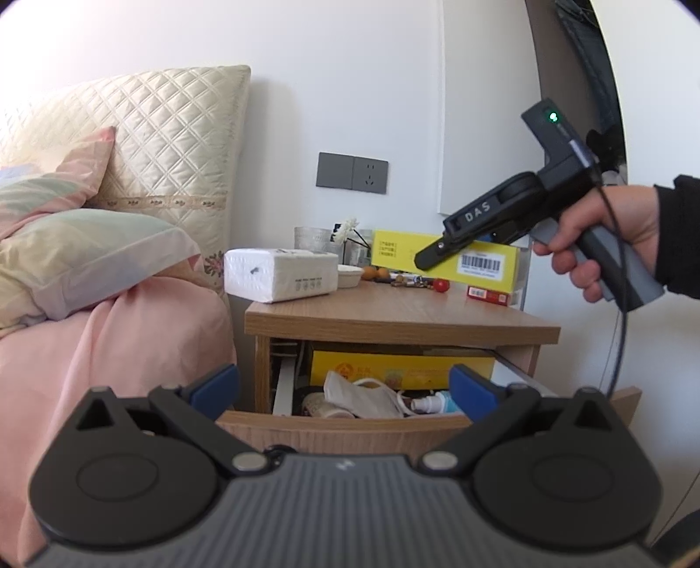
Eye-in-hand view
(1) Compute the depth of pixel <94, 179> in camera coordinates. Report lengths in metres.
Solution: 0.459 m.
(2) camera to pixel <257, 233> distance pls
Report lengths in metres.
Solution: 0.731 m.
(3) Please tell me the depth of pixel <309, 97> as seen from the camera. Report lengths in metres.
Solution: 0.693 m.
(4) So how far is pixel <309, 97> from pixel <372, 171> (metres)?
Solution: 0.248 m.
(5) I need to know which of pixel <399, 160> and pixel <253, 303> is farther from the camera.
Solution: Pixel <399, 160>.
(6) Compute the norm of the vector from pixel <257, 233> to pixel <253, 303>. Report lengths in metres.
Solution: 0.425 m.
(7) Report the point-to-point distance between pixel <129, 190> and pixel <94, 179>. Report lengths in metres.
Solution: 0.085 m.
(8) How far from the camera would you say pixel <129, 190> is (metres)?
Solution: 0.529 m.
